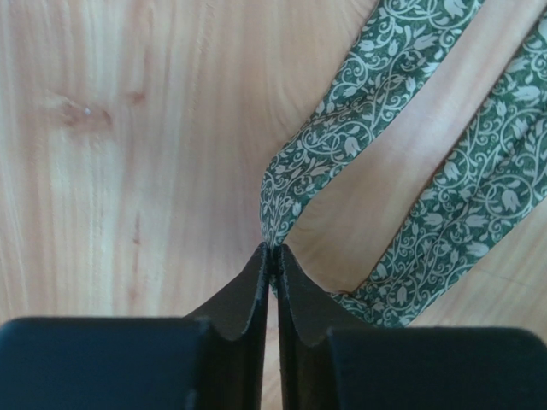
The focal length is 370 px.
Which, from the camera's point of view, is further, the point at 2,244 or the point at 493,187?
the point at 2,244

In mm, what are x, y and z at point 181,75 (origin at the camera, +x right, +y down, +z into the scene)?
(-40, -56, 160)

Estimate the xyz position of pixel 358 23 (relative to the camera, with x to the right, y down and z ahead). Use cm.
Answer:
(3.3, -7.0, 14.2)

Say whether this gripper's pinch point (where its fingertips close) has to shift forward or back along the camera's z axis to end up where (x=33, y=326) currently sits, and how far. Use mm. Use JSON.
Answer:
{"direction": "back", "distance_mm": 115}

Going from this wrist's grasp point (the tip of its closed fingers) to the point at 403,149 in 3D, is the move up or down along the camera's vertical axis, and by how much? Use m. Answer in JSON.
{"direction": "up", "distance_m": 0.043}

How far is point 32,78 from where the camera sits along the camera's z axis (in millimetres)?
171

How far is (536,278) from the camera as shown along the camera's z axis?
17.2 cm

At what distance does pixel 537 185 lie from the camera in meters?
0.150

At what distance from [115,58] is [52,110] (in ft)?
0.143

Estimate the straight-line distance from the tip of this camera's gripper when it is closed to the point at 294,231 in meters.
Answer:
0.035

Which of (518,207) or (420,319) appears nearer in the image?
(518,207)

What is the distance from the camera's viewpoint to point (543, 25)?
131 mm

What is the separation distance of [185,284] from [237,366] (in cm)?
16.7

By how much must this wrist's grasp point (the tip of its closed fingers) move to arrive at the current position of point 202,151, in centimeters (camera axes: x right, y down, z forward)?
(-3.3, -4.5, 2.4)

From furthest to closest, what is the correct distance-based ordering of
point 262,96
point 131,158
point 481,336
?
point 131,158 > point 262,96 > point 481,336

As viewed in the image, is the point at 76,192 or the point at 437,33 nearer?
the point at 437,33

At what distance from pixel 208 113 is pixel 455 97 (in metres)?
0.104

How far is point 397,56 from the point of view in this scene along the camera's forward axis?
144 millimetres

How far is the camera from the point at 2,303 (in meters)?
0.235

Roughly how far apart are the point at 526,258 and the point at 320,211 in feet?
0.322

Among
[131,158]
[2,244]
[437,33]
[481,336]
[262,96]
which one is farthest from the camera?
[2,244]

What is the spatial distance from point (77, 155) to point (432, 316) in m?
0.199

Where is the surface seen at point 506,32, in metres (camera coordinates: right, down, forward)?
(0.086, -0.064, 0.135)

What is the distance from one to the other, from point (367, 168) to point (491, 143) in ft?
0.168

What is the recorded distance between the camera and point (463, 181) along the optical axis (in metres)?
0.158

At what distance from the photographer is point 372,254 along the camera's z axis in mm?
181

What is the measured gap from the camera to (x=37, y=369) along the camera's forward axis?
31mm
